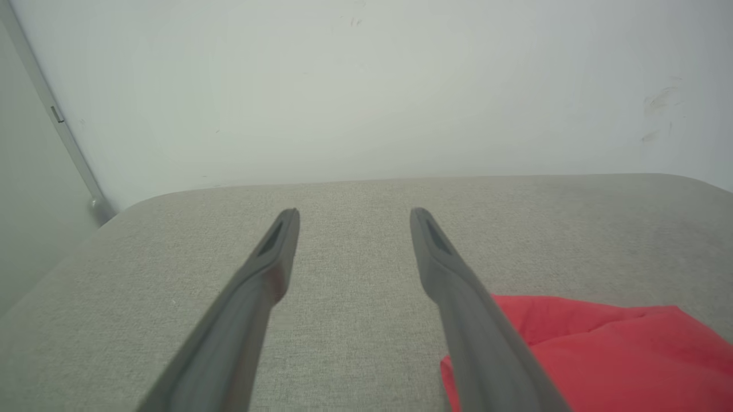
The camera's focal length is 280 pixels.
Do you have the garment in sight? Write 1 for yes and 0 for no. -> 1
The spot at (305, 105) — depth? -> 61.1 centimetres
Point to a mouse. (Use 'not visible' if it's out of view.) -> not visible
